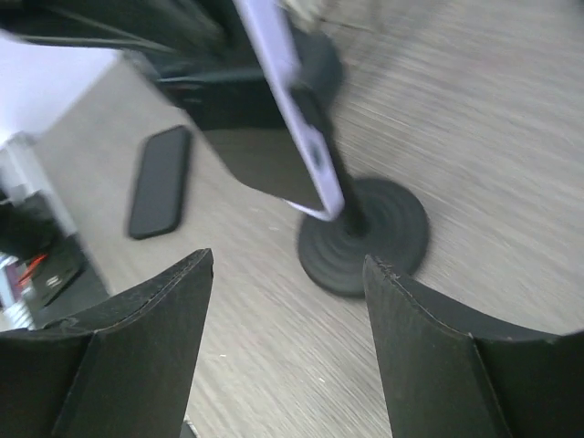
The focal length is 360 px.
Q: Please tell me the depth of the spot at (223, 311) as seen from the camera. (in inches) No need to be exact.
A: 13
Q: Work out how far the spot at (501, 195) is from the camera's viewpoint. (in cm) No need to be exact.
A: 28
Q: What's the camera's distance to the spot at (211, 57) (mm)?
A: 112
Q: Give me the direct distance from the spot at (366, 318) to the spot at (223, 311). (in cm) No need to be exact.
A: 13
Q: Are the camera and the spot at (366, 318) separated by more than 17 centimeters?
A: Yes.
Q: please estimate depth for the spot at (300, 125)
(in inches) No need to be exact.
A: 5
